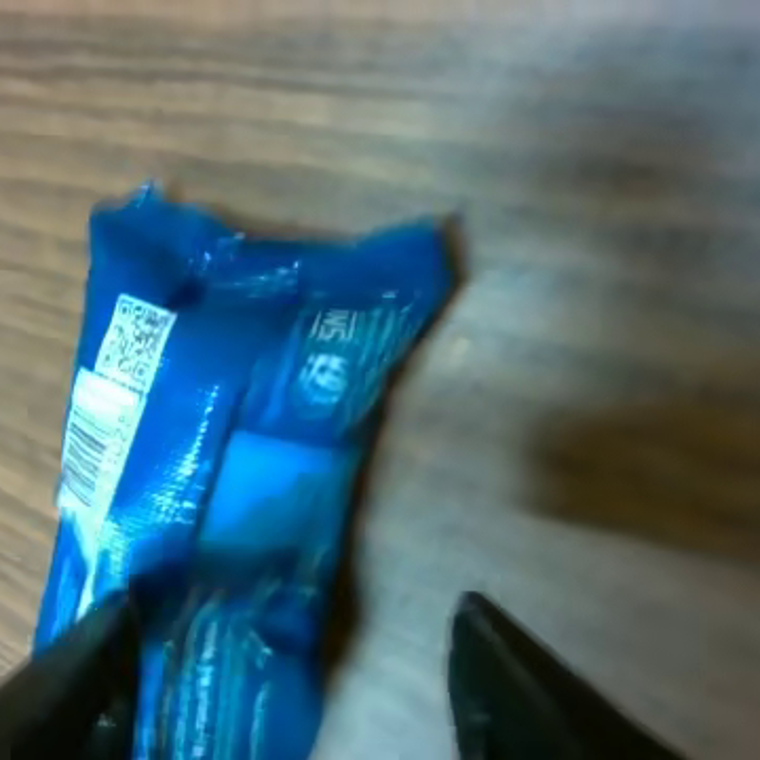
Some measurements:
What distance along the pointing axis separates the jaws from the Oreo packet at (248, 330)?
0.023 m

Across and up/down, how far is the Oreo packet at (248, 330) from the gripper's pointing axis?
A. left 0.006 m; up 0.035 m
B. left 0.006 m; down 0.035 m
A.

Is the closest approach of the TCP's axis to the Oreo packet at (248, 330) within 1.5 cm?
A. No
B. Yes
A.

